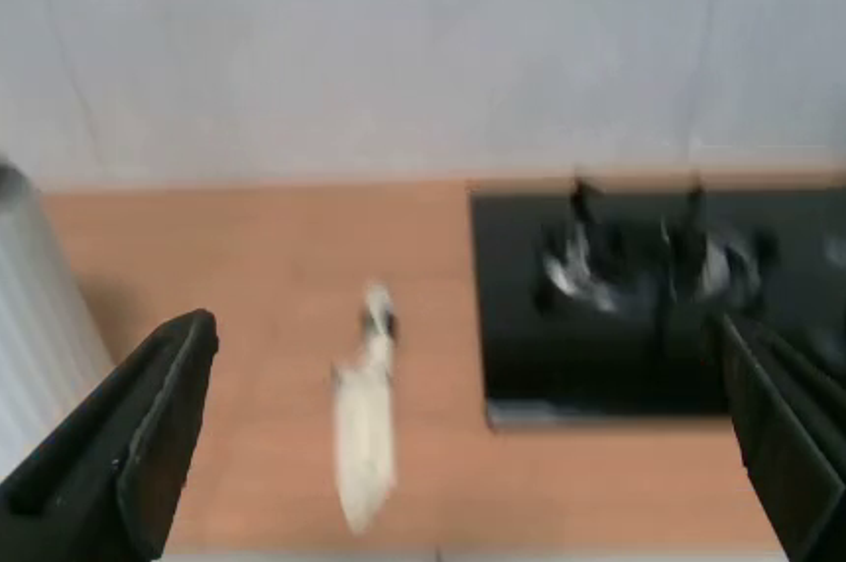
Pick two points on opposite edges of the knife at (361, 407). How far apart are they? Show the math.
True span ≈ 4.6 cm
Endpoints: (333, 407), (392, 408)
Span in pixels = √((392 − 333)² + (408 − 407)²) = 59 px
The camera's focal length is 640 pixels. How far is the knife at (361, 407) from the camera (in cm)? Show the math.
Distance from the camera = focal length × true span / span in pixels = 640 × 4.6 / 59 = 49.9 cm
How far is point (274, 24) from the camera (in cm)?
76.2
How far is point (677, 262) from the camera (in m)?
0.631
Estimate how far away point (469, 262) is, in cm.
67.9
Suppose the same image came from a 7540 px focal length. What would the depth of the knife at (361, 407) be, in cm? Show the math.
Distance from the camera = focal length × true span / span in pixels = 7540 × 4.6 / 59 = 587.9 cm
